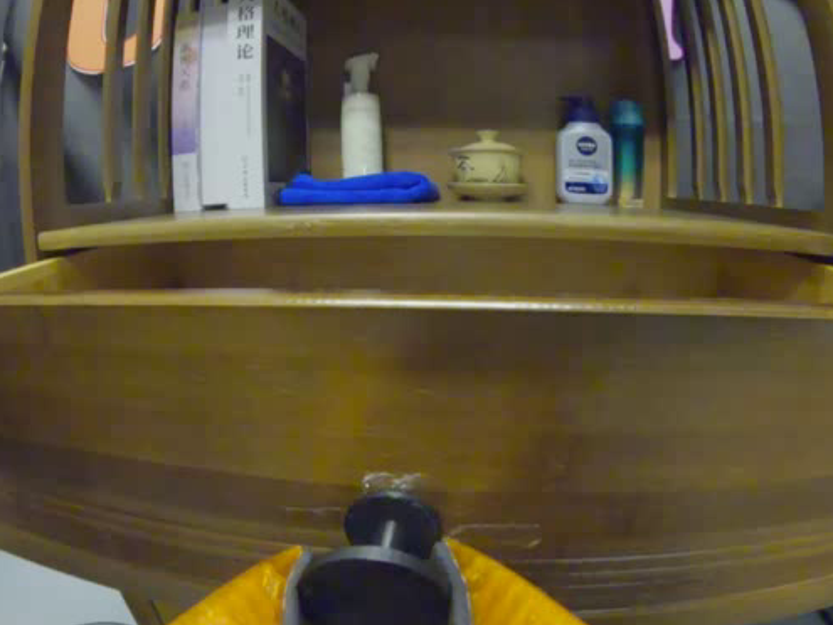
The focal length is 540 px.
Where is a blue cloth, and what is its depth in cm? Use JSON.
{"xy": [357, 187], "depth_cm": 48.1}
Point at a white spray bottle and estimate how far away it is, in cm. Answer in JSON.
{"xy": [362, 115], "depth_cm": 54.9}
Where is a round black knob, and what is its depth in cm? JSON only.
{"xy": [376, 587], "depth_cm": 10.2}
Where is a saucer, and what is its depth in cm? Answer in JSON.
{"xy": [487, 165], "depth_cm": 52.1}
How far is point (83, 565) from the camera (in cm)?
16.7
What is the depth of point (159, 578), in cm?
16.2
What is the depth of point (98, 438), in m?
0.15
